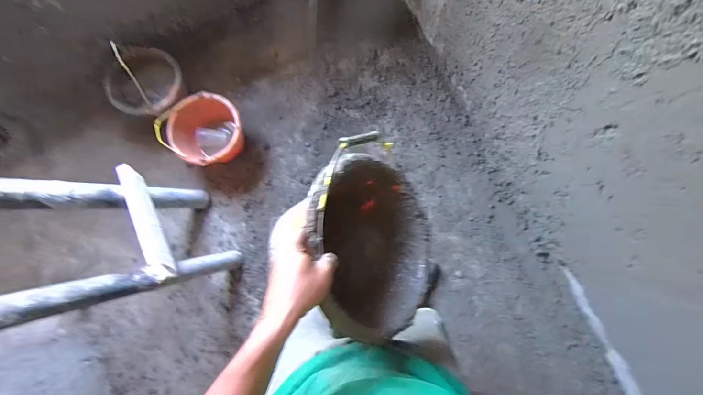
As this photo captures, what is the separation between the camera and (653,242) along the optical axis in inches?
30.23

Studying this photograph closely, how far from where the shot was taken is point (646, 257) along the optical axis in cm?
80.4

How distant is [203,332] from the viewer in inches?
54.66

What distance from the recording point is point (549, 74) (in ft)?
2.677

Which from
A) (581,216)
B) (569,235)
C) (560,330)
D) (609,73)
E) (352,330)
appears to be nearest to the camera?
(352,330)

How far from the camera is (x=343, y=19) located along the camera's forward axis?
133.1 cm

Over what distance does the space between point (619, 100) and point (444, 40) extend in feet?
2.350

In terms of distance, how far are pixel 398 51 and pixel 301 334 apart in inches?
47.78

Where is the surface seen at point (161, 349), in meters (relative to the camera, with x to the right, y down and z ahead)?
(-0.832, 0.664, 1.371)

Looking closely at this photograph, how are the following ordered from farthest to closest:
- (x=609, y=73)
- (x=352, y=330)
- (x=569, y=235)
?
(x=569, y=235), (x=609, y=73), (x=352, y=330)

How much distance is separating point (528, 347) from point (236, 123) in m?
1.456

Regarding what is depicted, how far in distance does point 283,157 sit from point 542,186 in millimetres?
1008

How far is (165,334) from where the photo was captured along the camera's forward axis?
1.368 metres

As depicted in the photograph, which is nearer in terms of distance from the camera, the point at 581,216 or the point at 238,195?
the point at 581,216

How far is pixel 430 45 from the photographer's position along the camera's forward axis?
1.355m

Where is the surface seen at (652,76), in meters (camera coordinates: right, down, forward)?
(0.578, -0.232, 0.602)

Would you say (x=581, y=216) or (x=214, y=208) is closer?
(x=581, y=216)

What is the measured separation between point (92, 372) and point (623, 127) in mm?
2002

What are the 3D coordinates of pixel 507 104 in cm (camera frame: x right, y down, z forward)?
(51.7, -31.1, 104.1)

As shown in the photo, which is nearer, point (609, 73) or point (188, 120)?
point (609, 73)

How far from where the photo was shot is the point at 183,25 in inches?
49.78

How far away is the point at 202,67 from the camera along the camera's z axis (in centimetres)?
136.1

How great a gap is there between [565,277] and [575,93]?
77.5 cm
